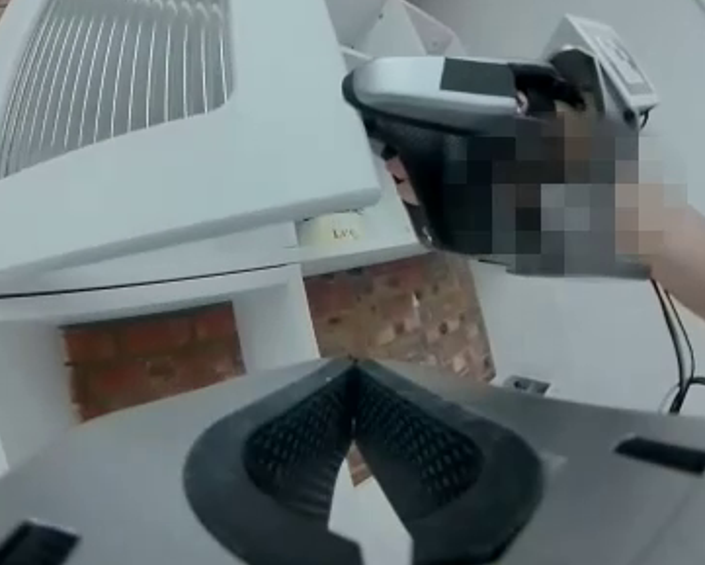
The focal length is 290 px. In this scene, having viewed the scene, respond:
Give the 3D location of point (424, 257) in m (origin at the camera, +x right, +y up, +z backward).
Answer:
(0.217, 0.072, -0.873)

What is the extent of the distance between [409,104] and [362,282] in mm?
614

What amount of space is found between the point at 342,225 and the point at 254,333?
0.225 meters

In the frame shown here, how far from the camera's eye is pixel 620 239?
0.113m

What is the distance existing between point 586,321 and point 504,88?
915mm

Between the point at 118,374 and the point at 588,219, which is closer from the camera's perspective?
the point at 588,219

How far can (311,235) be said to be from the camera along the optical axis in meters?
0.492

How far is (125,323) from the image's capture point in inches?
16.55

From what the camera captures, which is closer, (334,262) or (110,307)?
(110,307)

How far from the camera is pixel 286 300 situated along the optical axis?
285 millimetres

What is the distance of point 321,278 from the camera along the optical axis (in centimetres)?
65.2

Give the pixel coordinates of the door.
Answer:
(145, 104)

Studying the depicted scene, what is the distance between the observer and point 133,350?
0.424m

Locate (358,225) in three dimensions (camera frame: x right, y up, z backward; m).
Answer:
(0.011, 0.100, -0.517)

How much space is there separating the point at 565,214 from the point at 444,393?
0.106 m

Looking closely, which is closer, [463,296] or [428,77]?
[428,77]

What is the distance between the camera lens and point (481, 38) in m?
0.918

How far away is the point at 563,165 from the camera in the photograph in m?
0.119
